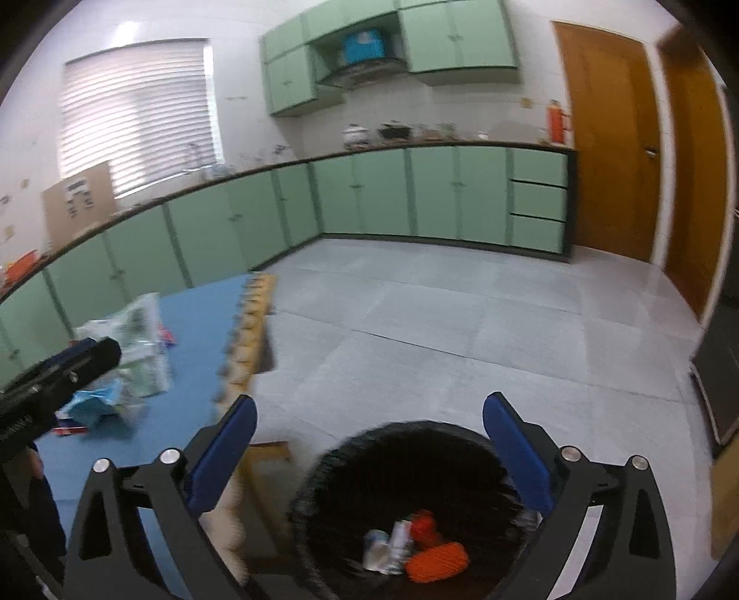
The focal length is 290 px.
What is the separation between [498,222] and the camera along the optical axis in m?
1.708

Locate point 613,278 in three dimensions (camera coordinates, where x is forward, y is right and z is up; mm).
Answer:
(1340, 1594, 234)

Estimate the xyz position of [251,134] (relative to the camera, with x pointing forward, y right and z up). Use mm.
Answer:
(2143, -1144, 1729)

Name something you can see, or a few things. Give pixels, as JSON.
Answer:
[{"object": "whitish wrapper", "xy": [386, 545]}, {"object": "black bin", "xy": [416, 499]}]

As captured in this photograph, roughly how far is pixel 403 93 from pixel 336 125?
80.9 centimetres

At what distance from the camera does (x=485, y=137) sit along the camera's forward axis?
6.033ft

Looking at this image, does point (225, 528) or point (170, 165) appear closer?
point (225, 528)

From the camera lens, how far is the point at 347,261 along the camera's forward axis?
196.1 cm

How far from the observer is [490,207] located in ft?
5.523

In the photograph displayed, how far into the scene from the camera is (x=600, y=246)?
1.737 m

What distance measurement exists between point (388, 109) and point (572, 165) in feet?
5.543

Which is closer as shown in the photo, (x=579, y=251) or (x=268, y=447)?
(x=268, y=447)

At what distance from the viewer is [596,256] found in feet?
5.352

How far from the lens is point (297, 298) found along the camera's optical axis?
61.74 inches

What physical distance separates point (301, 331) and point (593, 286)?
1662 millimetres

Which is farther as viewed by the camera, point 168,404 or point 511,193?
point 511,193

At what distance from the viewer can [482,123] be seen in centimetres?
179.5

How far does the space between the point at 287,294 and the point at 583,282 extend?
1.799 meters
